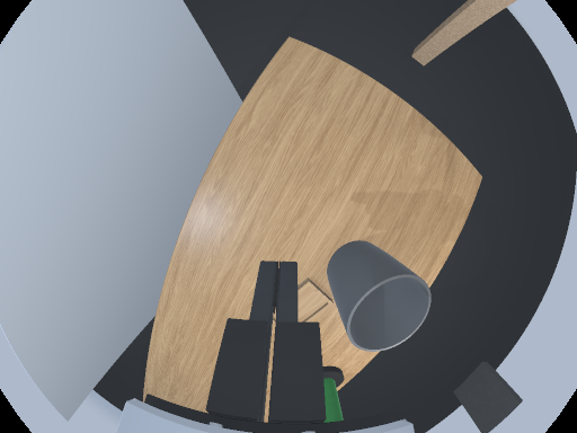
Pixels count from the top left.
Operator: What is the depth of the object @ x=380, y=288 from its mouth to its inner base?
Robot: 146 mm
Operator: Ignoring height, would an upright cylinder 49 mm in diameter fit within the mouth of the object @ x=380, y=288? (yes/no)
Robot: yes
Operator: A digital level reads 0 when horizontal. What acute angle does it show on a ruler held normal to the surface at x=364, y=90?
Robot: 90°
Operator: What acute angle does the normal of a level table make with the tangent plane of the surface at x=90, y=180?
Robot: 0°
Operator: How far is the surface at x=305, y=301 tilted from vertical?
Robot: 90°
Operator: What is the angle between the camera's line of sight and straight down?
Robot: 10°
